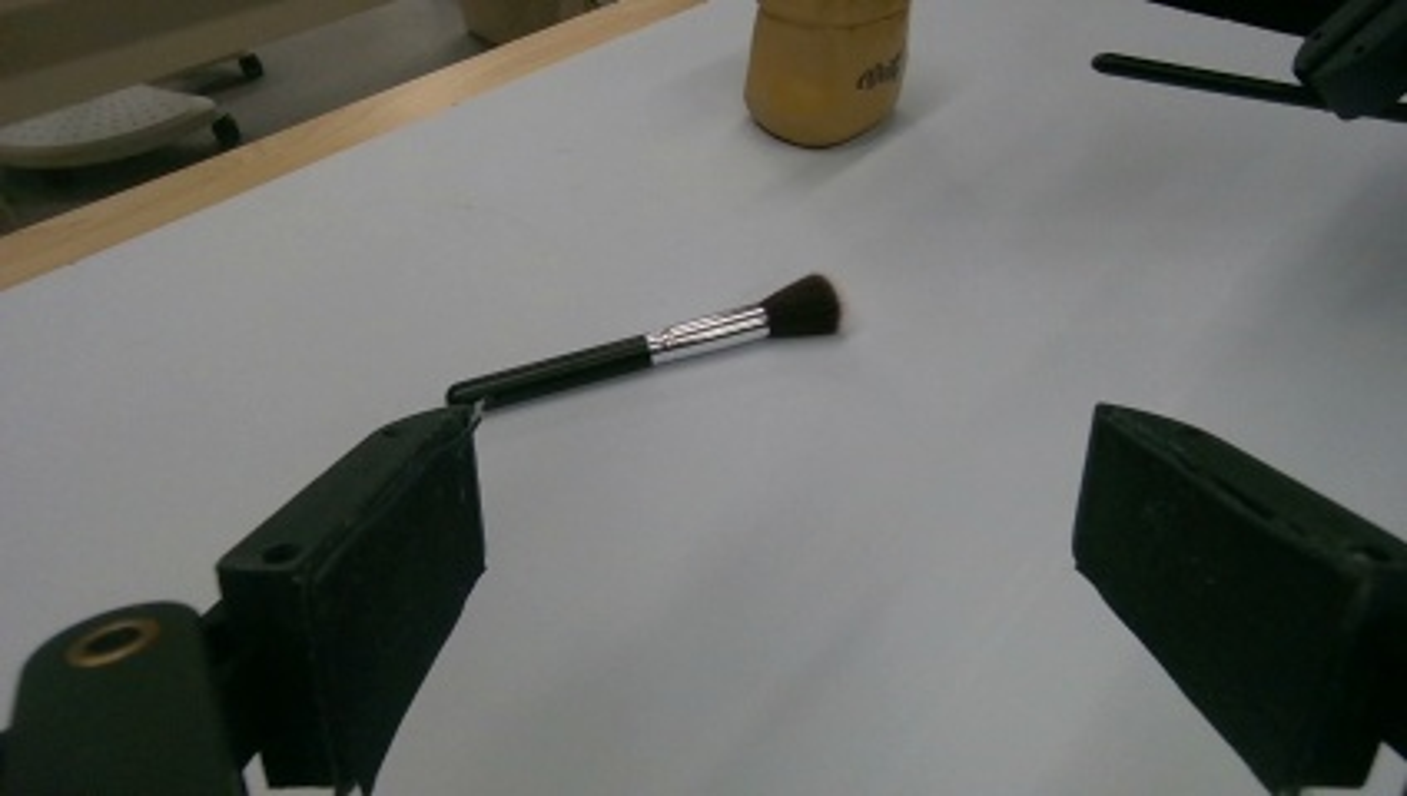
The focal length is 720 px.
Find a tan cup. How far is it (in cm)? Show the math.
Location: (827, 41)
Edge pixels: (748, 72), (900, 72)
Size in pixels = 900 - 748 = 152 px
Physical size ~ 7.6 cm
Depth = focal length * physical size / size in pixels = 720 * 7.6 / 152 = 36.0 cm
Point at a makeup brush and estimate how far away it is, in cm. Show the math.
Location: (798, 313)
Edge pixels: (452, 386), (838, 300)
Size in pixels = sqrt((838 - 452)**2 + (386 - 300)**2) = 395 px
Physical size ~ 14.4 cm
Depth = focal length * physical size / size in pixels = 720 * 14.4 / 395 = 26.2 cm
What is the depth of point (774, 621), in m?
0.203
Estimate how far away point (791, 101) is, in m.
0.353
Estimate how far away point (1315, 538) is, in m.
0.064
